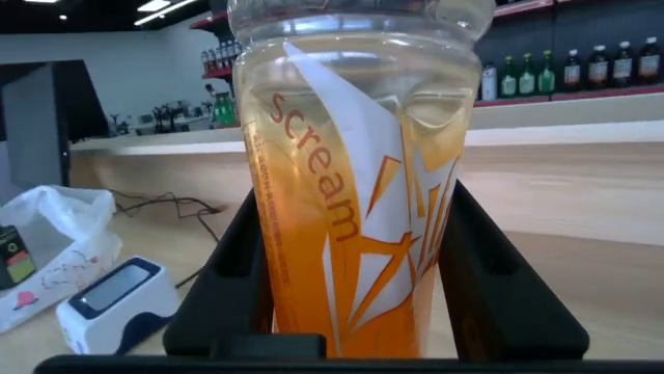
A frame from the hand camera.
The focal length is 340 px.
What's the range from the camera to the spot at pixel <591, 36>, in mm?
I'd say 1393 mm.
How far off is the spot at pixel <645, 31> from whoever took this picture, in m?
Somewhere near 1.301 m.
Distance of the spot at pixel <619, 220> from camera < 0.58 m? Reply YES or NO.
YES
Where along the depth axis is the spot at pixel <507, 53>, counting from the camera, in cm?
Roughly 158.6 cm from the viewpoint.
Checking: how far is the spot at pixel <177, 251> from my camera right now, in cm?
It's roughly 56.7 cm from the lens.
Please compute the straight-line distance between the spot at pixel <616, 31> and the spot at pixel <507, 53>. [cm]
I get 39.2 cm.
